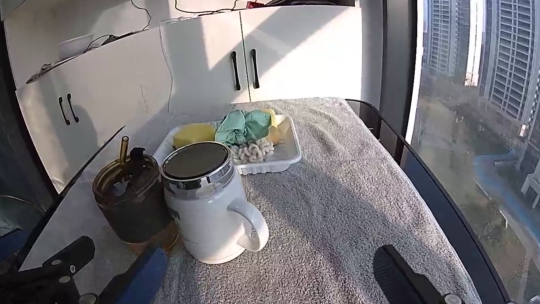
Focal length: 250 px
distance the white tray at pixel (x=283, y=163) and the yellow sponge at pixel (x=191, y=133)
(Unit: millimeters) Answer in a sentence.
The estimated distance from the yellow sponge at pixel (x=191, y=133) to the white tray at pixel (x=283, y=163) is 193 millimeters.
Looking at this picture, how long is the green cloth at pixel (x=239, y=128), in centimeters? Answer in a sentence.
The estimate for the length of the green cloth at pixel (x=239, y=128) is 8.8 centimeters.
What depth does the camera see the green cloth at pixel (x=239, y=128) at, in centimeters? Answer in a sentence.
In this image, the depth of the green cloth at pixel (x=239, y=128) is roughly 41.6 centimeters.
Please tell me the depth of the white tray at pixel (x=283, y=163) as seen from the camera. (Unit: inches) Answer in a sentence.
The white tray at pixel (x=283, y=163) sits 15.3 inches from the camera.
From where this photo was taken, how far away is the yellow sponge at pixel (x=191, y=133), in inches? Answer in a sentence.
Relative to the camera, the yellow sponge at pixel (x=191, y=133) sits at a depth of 18.1 inches.
